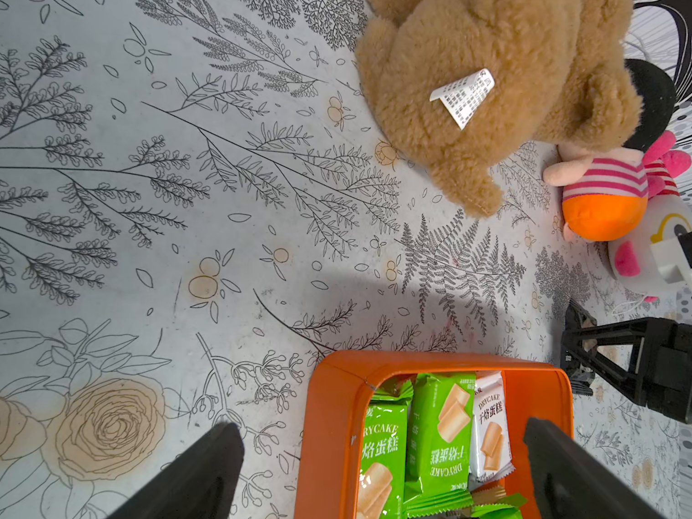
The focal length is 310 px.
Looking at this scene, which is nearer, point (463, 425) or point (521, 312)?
point (463, 425)

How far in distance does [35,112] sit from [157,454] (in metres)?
0.148

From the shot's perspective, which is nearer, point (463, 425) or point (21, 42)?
point (21, 42)

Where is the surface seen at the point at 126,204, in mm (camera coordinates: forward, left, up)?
(154, 101, 24)

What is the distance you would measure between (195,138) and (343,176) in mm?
87

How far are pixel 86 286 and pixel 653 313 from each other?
0.695m

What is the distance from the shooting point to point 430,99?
0.525 ft

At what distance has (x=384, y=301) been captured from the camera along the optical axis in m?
0.215

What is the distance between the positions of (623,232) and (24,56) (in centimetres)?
46.6

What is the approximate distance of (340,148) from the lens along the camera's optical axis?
0.209 meters

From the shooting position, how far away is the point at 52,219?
142 mm

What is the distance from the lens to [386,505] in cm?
16.4

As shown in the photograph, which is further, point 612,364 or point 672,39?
point 672,39

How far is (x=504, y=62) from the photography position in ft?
0.482

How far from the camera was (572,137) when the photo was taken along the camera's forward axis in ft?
0.791

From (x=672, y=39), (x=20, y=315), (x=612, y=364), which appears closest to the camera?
(x=20, y=315)

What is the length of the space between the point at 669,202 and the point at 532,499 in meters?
0.444

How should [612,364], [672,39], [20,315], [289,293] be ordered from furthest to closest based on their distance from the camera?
[672,39]
[612,364]
[289,293]
[20,315]

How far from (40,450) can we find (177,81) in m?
0.164

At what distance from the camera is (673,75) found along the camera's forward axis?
374 mm

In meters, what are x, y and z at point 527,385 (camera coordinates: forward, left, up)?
(0.247, -0.155, -0.100)

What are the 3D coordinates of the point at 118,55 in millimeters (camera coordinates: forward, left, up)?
(158, 107, 91)

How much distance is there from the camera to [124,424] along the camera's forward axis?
146mm
